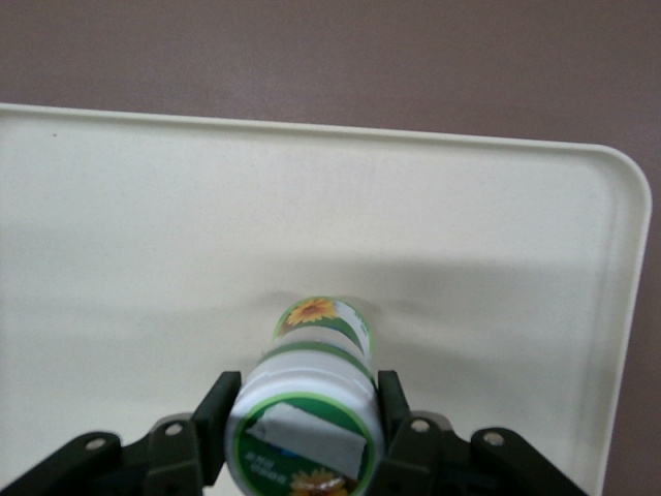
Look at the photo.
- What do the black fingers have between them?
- A white bottle with green labels
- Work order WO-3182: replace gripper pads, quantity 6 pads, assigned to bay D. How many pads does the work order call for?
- The work order calls for 6 pads.
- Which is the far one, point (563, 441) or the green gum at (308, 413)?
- Point (563, 441) is further away.
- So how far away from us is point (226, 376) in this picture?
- Looks like 0.141 m.
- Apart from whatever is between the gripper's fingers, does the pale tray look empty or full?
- It looks empty
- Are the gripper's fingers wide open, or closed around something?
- Closed around something
